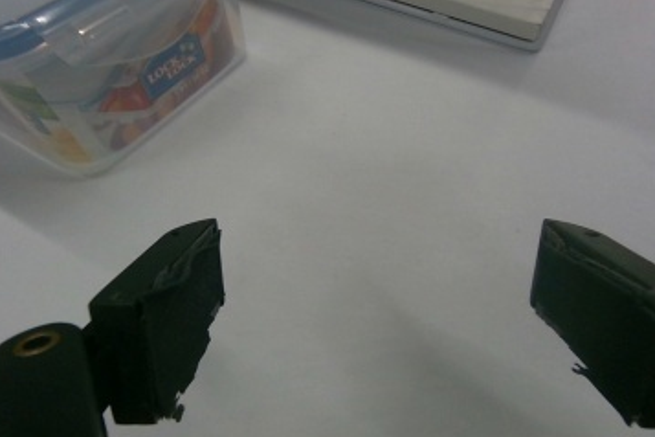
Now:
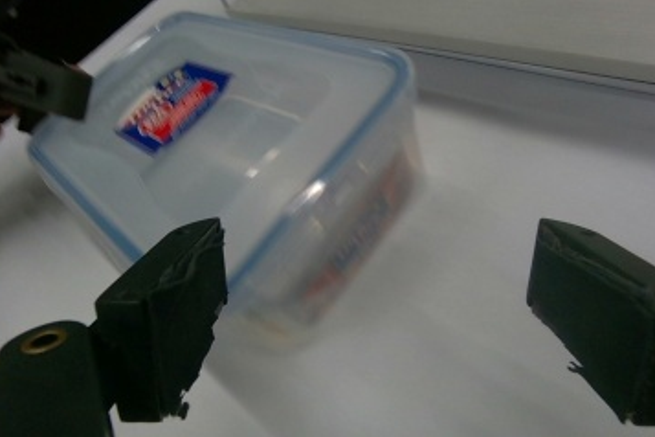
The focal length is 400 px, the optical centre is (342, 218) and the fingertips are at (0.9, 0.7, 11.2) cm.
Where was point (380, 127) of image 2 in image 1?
out of view
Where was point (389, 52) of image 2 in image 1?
out of view
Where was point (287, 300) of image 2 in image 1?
[87, 109]
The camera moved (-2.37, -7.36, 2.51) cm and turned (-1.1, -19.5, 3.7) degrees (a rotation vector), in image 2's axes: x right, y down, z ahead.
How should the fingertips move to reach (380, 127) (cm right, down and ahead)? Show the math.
Same point in image 1: out of view, so can't triangulate
Estimated depth ≈ 13.9 cm
Right of the camera = (x - centre x) × depth / focal length = (380 - 342) × 13.9 / 400 = 1.3 cm
Down from the camera = (y - centre y) × depth / focal length = (127 - 218) × 13.9 / 400 = -3.2 cm
Offset = (right, down, depth) - fingertips = (1.3, -3.2, 13.9) - (0.9, 0.7, 11.2) = (0.4, -3.9, 2.7) cm
Would closing now pinch that exact spot? no
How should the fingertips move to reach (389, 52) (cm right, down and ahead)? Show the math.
Same point in image 1: out of view, so can't triangulate
Estimated depth ≈ 15.1 cm
Right of the camera = (x - centre x) × depth / focal length = (389 - 342) × 15.1 / 400 = 1.8 cm
Down from the camera = (y - centre y) × depth / focal length = (52 - 218) × 15.1 / 400 = -6.3 cm
Offset = (right, down, depth) - fingertips = (1.8, -6.3, 15.1) - (0.9, 0.7, 11.2) = (0.9, -7.0, 3.9) cm
Would closing now pinch that exact spot? no
